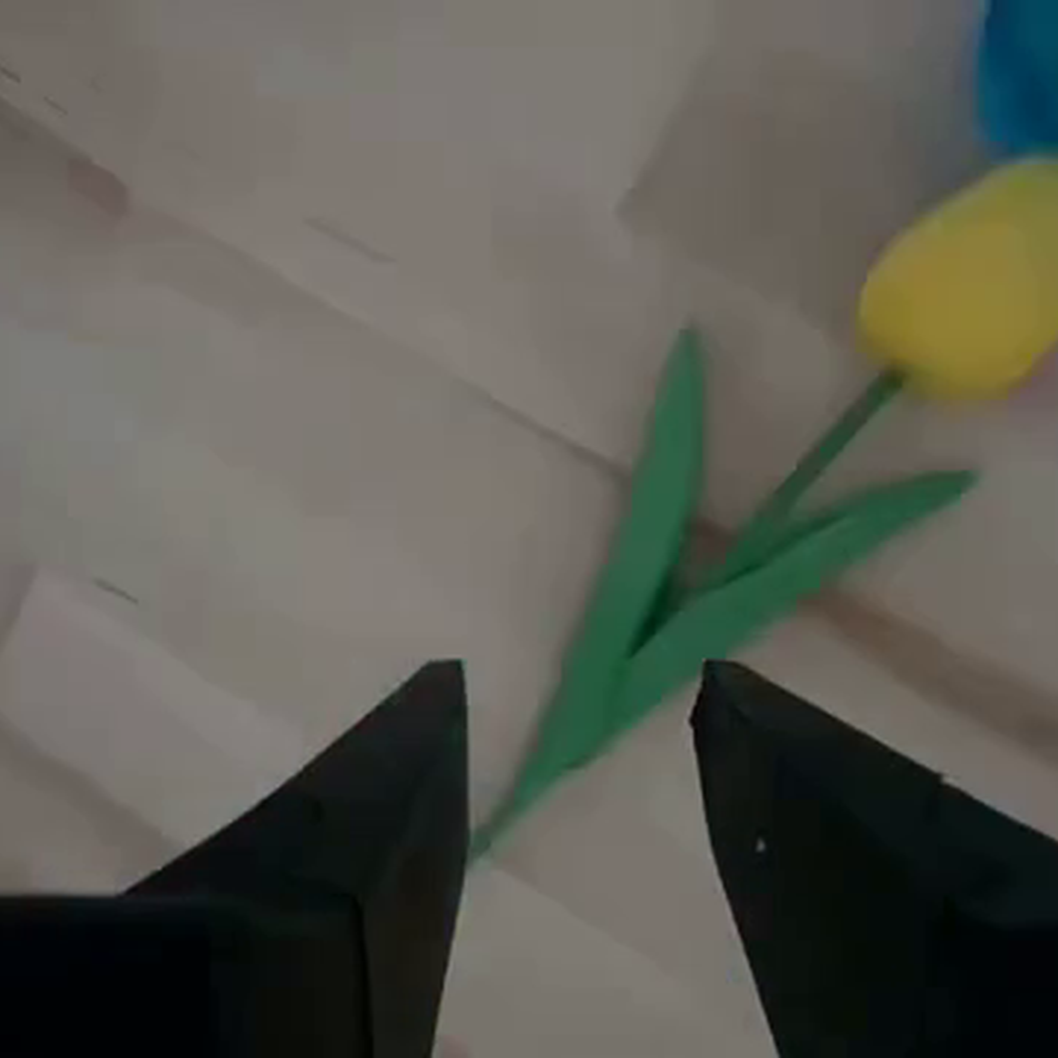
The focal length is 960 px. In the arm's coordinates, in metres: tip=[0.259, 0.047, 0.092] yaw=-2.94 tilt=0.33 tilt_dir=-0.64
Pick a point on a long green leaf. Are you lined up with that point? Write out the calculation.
Long green leaf: pixel (662, 489)
Going straight down, the gripper lands at: (653, 569)
Offset right in the picture: about 0.001 m
Offset up in the picture: about 0.017 m
Picture right, in the arm's axes = (cos(yaw), sin(yaw)) = (cos(-2.94), sin(-2.94)) = (-0.980, -0.200)
Picture up, in the arm's axes = (-sin(yaw), cos(yaw)) = (0.200, -0.980)
Move = offset right * picture right + offset up * picture up = 0.001 * (-0.980, -0.200) + 0.017 * (0.200, -0.980) = (0.002, -0.017) m
Goal = tip + move = (0.259, 0.047) + (0.002, -0.017) = (0.261, 0.030) m
Length of the move = sqrt(0.002^2 + (-0.017)^2) = 0.017 m
Lined up (within 0.02 m)? 0.017 < 0.02, so yes
